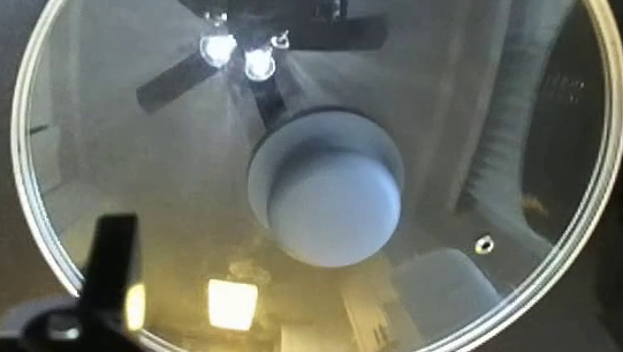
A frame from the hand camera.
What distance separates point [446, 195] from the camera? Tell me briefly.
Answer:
Maybe 0.392 meters.
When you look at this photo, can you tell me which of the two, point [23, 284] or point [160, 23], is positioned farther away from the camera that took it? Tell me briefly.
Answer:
I'd go with point [23, 284].
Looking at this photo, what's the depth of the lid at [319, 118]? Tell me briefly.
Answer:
The lid at [319, 118] sits about 0.346 meters away.
